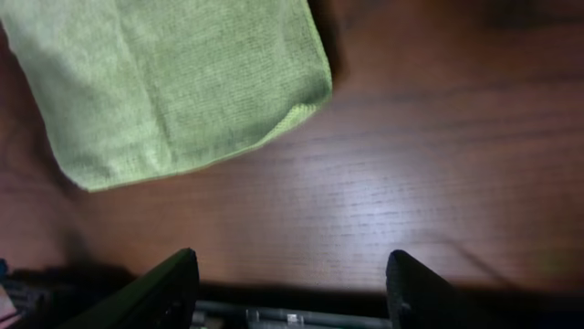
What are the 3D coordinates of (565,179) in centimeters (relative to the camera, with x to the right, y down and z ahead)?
(14.0, 0.8, 14.9)

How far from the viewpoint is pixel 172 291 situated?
76mm

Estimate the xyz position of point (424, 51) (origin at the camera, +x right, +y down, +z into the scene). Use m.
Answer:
(0.071, -0.059, 0.155)

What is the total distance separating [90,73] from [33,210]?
0.810 ft

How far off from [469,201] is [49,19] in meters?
0.353

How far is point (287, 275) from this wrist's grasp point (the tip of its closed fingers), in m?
0.159

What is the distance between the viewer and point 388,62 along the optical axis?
6.44 inches

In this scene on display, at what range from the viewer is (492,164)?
16.0 centimetres

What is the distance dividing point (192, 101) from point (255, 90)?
0.054 m

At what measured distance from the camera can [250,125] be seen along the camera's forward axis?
0.689ft

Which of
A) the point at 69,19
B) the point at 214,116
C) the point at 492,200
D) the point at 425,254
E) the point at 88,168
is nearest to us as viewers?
the point at 492,200

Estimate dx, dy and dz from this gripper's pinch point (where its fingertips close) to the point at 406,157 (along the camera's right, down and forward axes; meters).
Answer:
(0.070, -0.038, 0.082)

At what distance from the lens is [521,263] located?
170 millimetres

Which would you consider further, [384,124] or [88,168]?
[88,168]

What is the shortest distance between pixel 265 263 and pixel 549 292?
0.187 metres

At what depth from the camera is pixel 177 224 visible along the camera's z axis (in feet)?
0.904

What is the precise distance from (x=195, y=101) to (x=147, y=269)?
20.6 centimetres

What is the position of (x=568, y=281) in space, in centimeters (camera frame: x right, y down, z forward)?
(15.5, 6.6, 16.3)

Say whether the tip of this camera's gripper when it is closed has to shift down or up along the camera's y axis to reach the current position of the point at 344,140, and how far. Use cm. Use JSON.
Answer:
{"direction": "up", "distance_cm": 4.9}

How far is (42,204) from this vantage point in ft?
1.198

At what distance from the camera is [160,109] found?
235 mm

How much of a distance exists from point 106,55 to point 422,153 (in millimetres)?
250

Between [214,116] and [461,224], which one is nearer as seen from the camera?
[461,224]

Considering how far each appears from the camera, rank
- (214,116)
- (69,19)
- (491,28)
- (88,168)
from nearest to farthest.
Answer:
1. (491,28)
2. (214,116)
3. (69,19)
4. (88,168)

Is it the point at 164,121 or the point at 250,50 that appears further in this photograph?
the point at 164,121

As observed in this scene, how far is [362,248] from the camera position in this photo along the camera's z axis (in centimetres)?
20.7

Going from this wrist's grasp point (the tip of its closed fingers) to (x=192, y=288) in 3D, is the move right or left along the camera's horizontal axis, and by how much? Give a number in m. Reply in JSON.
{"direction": "left", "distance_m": 0.030}
